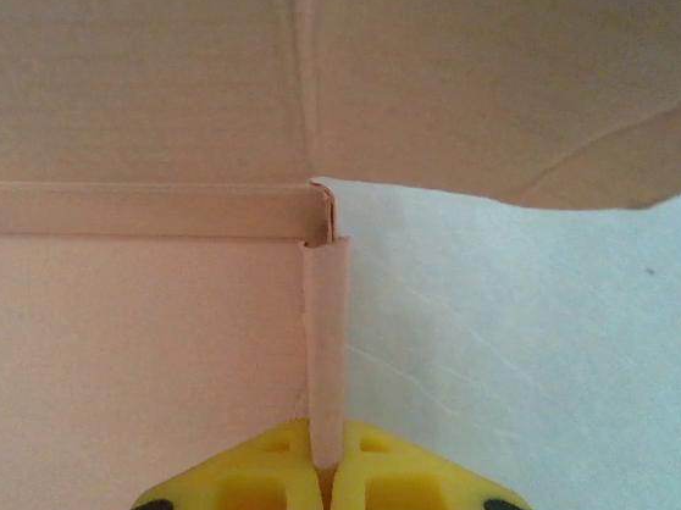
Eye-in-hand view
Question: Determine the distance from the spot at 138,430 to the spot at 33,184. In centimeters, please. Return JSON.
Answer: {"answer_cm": 6.2}

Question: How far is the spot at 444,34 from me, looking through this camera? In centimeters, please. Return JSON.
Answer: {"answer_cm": 9.5}

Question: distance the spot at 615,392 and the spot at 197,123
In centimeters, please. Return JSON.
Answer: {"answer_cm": 11.7}

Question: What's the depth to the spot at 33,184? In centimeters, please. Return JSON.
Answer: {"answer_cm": 10.5}

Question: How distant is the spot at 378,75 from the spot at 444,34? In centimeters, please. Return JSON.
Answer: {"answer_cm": 1.4}

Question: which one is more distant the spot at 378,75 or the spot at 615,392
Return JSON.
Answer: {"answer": "spot at 615,392"}

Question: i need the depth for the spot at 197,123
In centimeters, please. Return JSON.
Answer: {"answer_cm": 10.3}

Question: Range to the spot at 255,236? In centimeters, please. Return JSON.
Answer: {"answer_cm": 10.9}

